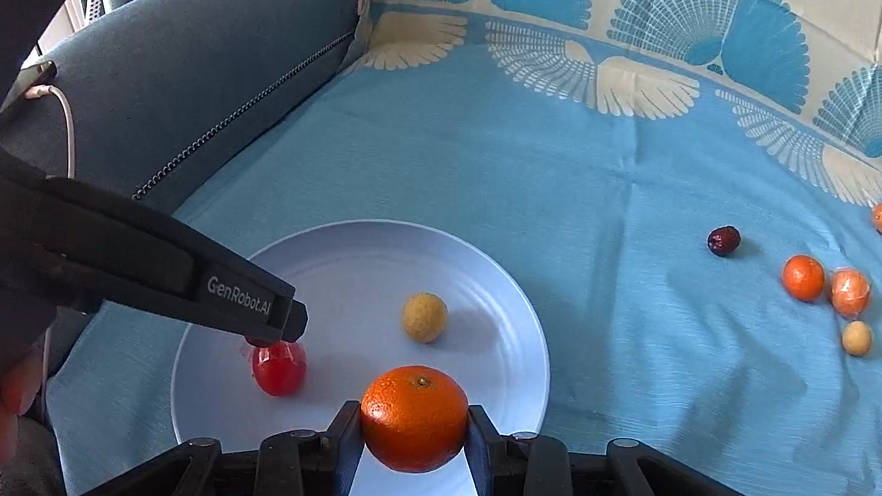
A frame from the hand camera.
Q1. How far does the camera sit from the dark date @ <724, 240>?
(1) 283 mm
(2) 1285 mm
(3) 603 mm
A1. 1

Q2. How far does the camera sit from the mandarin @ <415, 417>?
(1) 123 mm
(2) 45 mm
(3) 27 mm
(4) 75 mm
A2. 1

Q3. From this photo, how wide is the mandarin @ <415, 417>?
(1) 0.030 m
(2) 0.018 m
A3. 1

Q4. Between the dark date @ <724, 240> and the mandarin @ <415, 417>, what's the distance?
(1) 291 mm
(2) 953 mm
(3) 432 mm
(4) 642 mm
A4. 1

